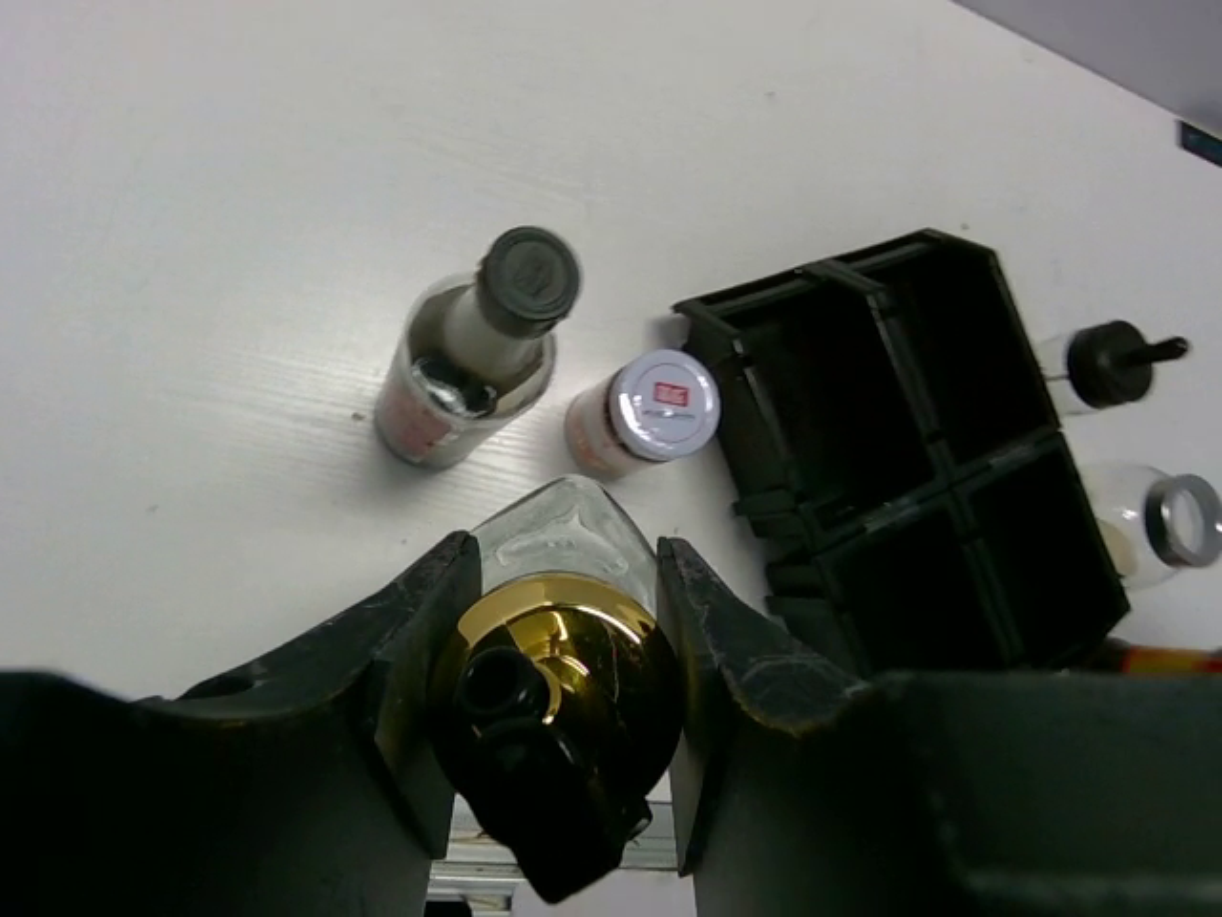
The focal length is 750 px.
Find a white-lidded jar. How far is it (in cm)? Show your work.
Location: (652, 415)
Edge pixels: (626, 366), (658, 462)
Size in pixels = sqrt((658 - 626)^2 + (462 - 366)^2) = 101 px
True size: about 5.5 cm
Depth = focal length * true size / size in pixels = 750 * 5.5 / 101 = 40.8 cm
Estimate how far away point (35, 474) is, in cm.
38.8
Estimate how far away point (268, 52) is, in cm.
45.6
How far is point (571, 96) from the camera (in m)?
0.52
